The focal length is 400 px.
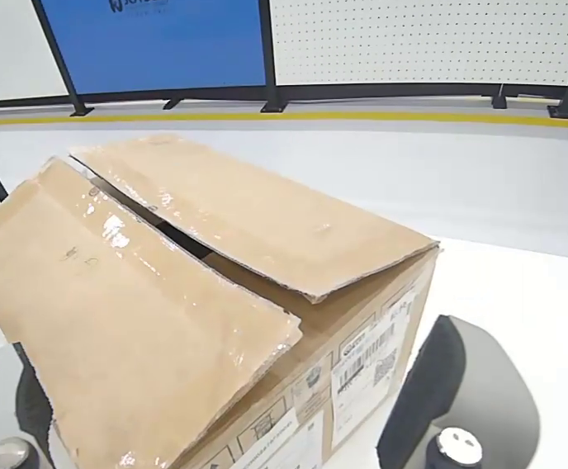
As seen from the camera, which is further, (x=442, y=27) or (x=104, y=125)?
(x=104, y=125)

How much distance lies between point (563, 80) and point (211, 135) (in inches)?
70.83

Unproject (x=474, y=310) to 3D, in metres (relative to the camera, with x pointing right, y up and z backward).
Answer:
(0.190, -0.081, -0.417)

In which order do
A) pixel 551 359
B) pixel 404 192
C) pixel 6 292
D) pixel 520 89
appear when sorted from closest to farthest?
pixel 6 292 → pixel 551 359 → pixel 404 192 → pixel 520 89

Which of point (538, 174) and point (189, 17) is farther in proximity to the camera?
point (189, 17)

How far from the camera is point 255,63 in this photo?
243.6cm

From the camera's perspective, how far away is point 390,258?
0.220 metres

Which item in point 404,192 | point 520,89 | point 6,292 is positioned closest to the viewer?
point 6,292

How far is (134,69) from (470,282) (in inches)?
105.87

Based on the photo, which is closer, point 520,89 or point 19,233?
point 19,233

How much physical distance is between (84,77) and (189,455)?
3.115 m

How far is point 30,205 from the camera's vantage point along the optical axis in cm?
30.4

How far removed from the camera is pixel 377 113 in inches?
93.87

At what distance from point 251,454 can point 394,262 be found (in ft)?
0.416

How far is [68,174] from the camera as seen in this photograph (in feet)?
1.022

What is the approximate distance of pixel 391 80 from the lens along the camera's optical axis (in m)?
2.331

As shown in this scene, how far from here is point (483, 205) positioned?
1611 millimetres

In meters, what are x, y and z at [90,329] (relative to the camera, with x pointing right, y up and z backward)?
(-0.109, -0.054, -0.207)

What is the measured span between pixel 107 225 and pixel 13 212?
0.356 feet

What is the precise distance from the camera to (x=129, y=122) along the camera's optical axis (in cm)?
267.7

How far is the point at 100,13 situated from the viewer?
2441 mm

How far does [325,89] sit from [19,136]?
2.099 meters

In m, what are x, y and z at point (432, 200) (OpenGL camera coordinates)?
(0.567, 0.117, -1.663)
